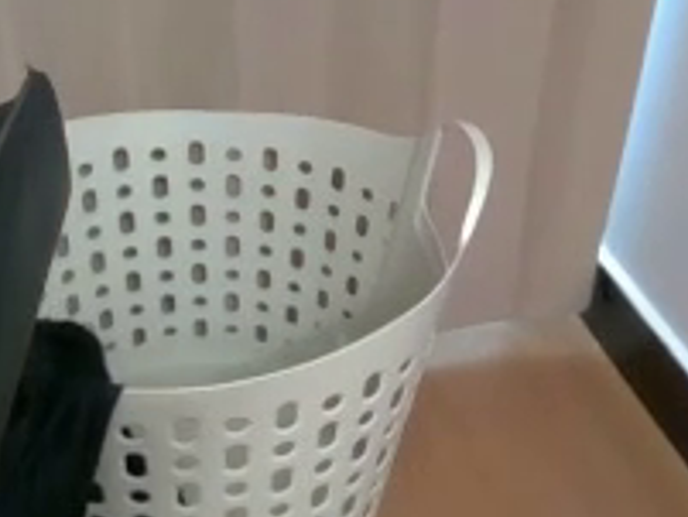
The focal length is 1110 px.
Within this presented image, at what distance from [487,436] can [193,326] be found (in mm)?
324

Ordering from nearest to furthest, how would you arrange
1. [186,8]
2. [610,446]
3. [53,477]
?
[53,477] → [186,8] → [610,446]

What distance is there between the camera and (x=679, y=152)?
1.085 metres

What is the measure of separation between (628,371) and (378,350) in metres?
0.551

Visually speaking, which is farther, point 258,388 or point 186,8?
point 186,8

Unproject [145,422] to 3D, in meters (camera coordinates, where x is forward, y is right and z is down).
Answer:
(0.732, -0.127, 0.105)

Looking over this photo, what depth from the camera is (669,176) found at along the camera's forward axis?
3.627 ft

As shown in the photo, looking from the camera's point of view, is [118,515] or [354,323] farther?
[354,323]

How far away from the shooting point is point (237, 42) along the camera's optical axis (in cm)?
97.8

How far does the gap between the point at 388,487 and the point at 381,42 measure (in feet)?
1.413

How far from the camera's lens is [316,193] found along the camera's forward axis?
1045mm

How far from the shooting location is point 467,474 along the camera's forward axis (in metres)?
1.121

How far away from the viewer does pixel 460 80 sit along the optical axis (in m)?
1.047

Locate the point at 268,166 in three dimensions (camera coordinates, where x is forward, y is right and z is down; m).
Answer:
(1.047, -0.069, -0.088)

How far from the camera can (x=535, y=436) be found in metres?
1.165

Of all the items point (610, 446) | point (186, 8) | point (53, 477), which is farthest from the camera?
point (610, 446)

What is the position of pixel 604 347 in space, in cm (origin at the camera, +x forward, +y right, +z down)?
(126.3, 29.8, 10.1)

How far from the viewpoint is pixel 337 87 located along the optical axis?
3.371 feet

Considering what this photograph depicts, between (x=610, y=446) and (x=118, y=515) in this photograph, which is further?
(x=610, y=446)

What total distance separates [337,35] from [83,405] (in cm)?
43.8

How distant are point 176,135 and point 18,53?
0.170 m

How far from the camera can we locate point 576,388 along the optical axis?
122.6 centimetres

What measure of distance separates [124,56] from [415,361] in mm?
380
